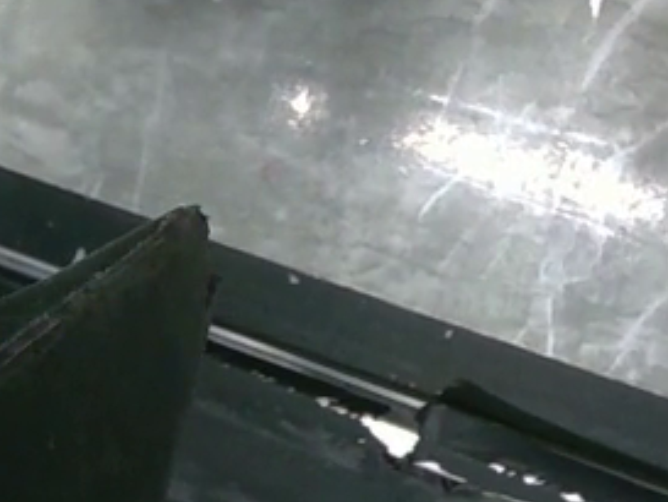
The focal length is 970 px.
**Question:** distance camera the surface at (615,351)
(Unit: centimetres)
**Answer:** 28

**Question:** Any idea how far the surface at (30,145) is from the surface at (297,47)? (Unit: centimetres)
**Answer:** 12

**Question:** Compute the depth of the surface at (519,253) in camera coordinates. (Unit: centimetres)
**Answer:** 29

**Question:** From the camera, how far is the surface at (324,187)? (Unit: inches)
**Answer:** 12

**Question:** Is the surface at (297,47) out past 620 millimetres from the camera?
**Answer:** No

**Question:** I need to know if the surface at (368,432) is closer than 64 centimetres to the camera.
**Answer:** Yes

